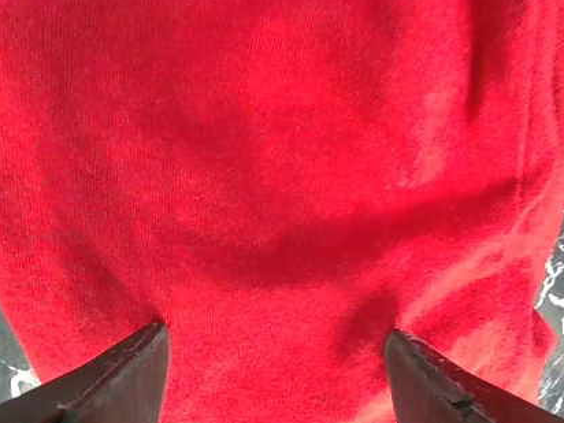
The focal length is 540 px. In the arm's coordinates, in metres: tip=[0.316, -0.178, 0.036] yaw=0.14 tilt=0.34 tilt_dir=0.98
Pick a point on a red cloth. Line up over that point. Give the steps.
Red cloth: pixel (289, 151)
Where the gripper would land: (273, 330)
Offset right in the image ≈ 0.005 m
Offset up in the image ≈ 0.052 m
Image right, in the arm's axes = (cos(yaw), sin(yaw)) = (cos(0.14), sin(0.14)) = (0.990, 0.140)
Image up, in the arm's axes = (-sin(yaw), cos(yaw)) = (-0.140, 0.990)
Move = offset right × image right + offset up × image up = 0.005 × (0.990, 0.140) + 0.052 × (-0.140, 0.990) = (-0.002, 0.052) m
Goal = tip + move = (0.316, -0.178) + (-0.002, 0.052) = (0.314, -0.126) m
Distance to move = √((-0.002)² + 0.052²) = 0.052 m
Already lined up (within 0.02 m)? 0.052 ≥ 0.02, so no
